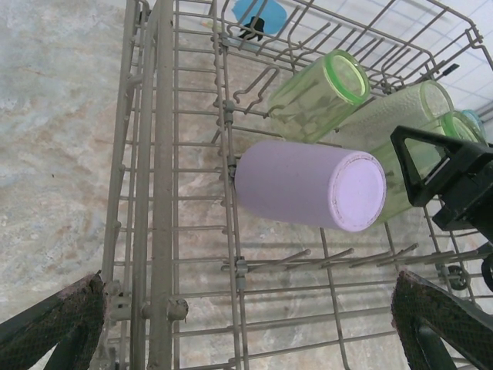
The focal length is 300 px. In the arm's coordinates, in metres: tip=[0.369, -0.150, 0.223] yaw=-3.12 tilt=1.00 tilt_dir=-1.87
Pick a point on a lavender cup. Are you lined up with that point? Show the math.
Lavender cup: pixel (309, 185)
Where the gripper would land if lowered straight down: (146, 317)
Gap right in the image ≈ 0.086 m
Gap up in the image ≈ 0.086 m
Image right, in the arm's axes = (cos(yaw), sin(yaw)) = (cos(-3.12), sin(-3.12)) = (-1.000, -0.022)
Image up, in the arm's axes = (-sin(yaw), cos(yaw)) = (0.022, -1.000)
Move = gap right · image right + gap up · image up = 0.086 · (-1.000, -0.022) + 0.086 · (0.022, -1.000) = (-0.084, -0.088) m
Goal = tip + move = (0.369, -0.150) + (-0.084, -0.088) = (0.285, -0.238) m
Distance to move = √((-0.084)² + (-0.088)²) = 0.122 m
Lined up (within 0.02 m)? 0.122 ≥ 0.02, so no
